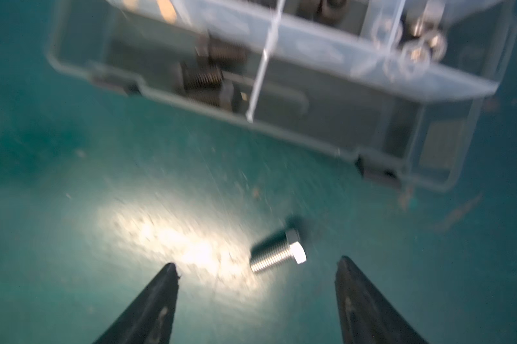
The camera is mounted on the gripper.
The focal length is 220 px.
**Question:** What distance lies between the screw at (x=284, y=250) and the tips of the gripper? Use cm. Return JSON.
**Answer:** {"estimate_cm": 9.9}

